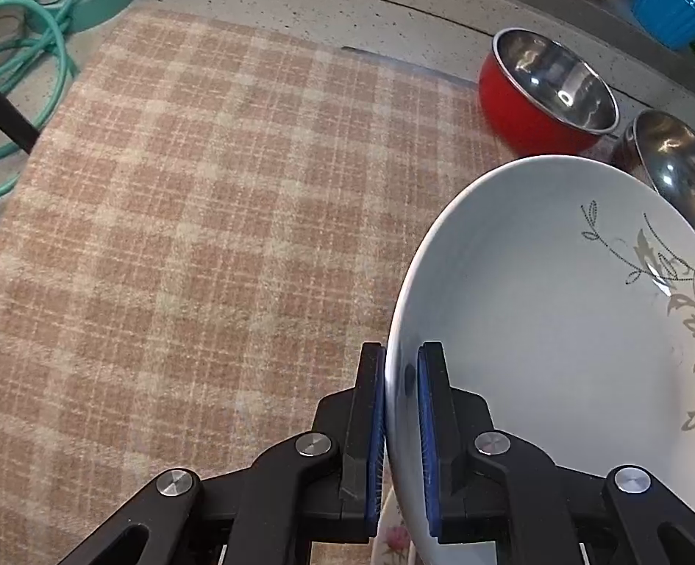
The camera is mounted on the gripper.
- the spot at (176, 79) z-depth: 25.4 cm.
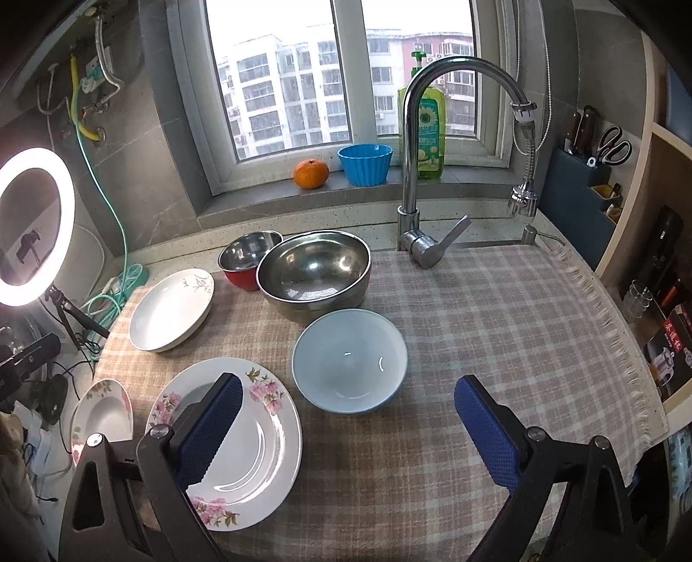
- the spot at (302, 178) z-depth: 50.6 cm.
